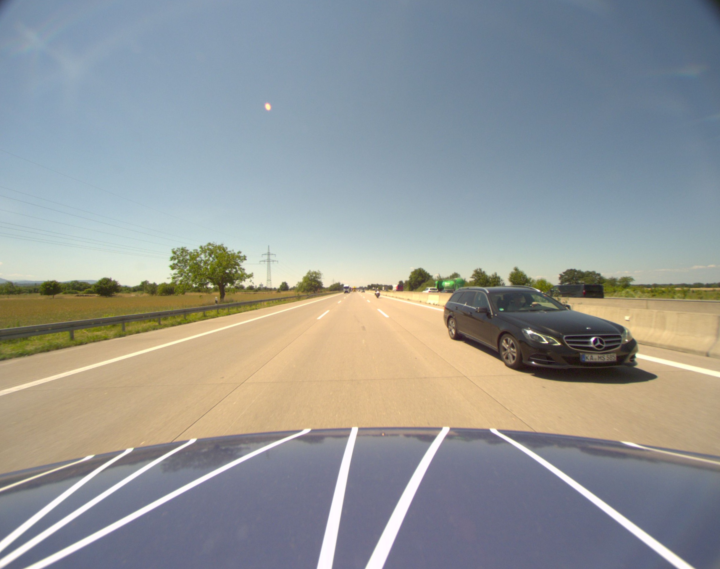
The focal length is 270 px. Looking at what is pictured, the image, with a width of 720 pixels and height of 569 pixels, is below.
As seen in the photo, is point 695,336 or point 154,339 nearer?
point 695,336

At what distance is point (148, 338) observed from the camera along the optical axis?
10262 millimetres

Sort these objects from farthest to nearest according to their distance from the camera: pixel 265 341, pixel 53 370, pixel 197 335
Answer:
1. pixel 197 335
2. pixel 265 341
3. pixel 53 370

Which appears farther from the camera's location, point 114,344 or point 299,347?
point 114,344

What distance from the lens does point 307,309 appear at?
22.9 m

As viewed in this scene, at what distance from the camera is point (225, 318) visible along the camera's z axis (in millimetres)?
17167

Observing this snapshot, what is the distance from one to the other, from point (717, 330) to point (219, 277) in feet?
123

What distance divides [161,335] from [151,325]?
3.98 meters

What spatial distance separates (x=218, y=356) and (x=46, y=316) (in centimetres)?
2418

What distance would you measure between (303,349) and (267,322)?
26.2ft

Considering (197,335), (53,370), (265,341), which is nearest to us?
(53,370)

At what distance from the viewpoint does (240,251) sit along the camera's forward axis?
34697 mm

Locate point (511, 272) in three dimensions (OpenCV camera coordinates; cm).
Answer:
(2896, -209, 5222)

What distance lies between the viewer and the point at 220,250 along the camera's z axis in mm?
36652

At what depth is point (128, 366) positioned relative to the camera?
6.27 metres

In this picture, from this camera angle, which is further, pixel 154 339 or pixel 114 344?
pixel 154 339

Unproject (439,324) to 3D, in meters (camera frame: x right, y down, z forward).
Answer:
(2.56, 1.31, 8.71)

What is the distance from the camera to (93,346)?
29.3ft

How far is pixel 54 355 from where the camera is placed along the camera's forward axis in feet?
25.3

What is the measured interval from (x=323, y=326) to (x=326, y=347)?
4134 mm

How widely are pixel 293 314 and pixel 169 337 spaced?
8826mm

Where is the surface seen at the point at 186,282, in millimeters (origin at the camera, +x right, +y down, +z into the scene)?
(-20751, -164, 31946)

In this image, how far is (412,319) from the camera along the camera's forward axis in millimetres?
13824
